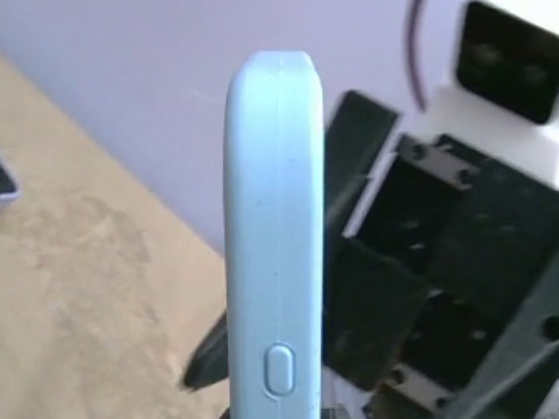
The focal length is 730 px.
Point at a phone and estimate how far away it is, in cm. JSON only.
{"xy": [274, 152], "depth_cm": 8.6}
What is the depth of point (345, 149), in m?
0.258
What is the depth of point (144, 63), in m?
0.685
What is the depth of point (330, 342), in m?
0.280
